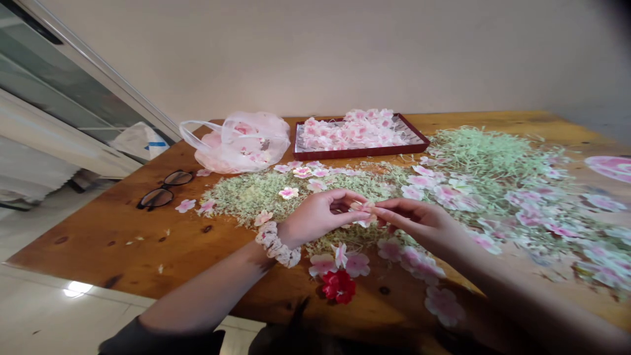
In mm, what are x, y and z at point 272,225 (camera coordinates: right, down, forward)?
(-49, 73, 179)

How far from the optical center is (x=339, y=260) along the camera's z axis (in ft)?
0.669

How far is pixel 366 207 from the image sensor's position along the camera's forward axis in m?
0.211

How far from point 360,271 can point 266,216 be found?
0.189m

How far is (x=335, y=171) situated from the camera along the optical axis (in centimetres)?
35.9

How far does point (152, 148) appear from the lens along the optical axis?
871 millimetres

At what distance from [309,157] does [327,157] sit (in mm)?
45

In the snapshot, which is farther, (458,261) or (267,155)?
(267,155)

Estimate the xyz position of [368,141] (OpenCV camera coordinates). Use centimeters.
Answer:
(13.7, -12.3, 39.1)

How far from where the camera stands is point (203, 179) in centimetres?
39.8

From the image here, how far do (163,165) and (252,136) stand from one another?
14.03 inches

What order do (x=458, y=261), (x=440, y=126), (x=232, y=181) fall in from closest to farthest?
1. (x=458, y=261)
2. (x=232, y=181)
3. (x=440, y=126)

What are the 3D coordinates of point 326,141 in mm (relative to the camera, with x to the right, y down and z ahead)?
(31, -126, 408)

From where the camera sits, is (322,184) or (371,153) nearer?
(322,184)

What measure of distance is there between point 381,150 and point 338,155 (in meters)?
0.103

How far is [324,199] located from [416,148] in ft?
1.045

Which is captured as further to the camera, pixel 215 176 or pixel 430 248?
pixel 215 176

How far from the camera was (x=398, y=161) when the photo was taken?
37.6 centimetres

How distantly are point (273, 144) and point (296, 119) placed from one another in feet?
0.788

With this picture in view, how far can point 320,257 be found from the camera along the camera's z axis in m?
0.229

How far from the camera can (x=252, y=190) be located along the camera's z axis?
12.97 inches

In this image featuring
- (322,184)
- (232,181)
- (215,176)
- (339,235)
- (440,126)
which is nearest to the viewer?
(339,235)

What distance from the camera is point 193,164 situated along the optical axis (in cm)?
43.7
